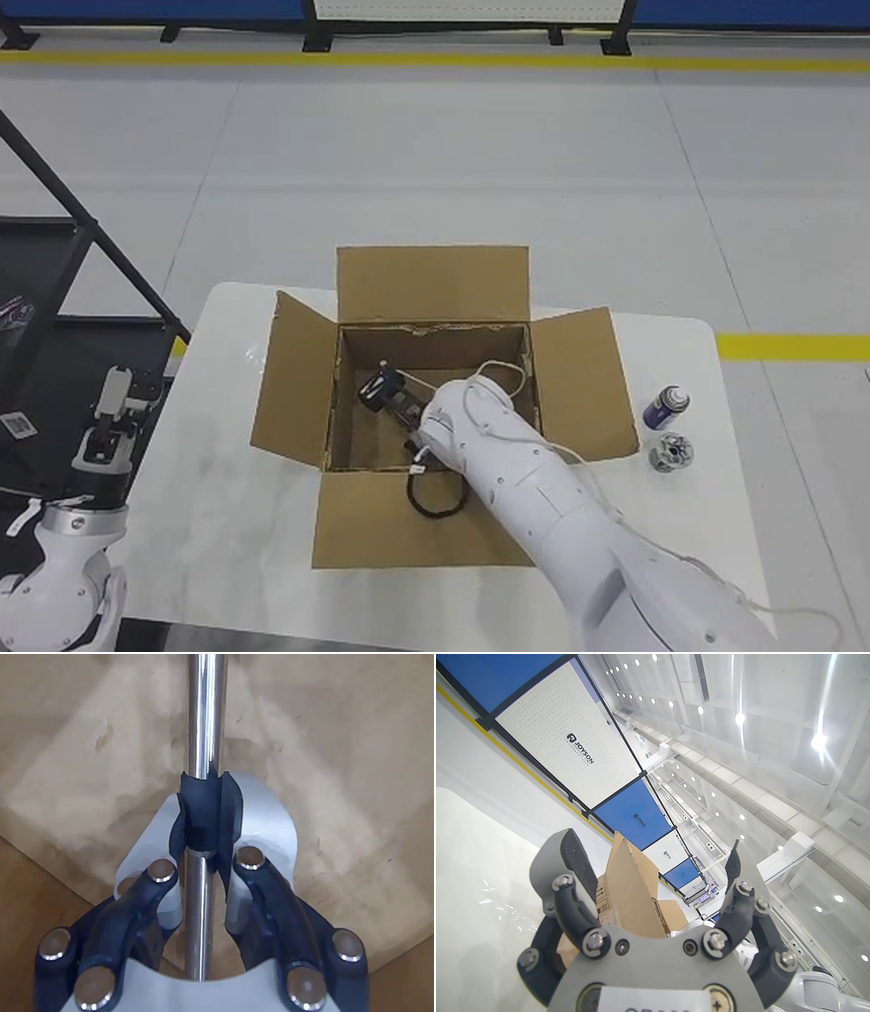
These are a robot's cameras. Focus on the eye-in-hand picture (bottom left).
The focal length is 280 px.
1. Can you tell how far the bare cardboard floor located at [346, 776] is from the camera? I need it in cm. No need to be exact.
15
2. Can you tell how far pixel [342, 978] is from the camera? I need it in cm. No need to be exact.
7
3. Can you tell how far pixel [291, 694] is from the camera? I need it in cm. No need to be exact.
12
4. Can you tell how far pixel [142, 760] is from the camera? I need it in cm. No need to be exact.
14
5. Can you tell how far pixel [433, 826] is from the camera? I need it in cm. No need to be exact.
16
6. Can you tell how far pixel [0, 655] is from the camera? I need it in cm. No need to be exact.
11
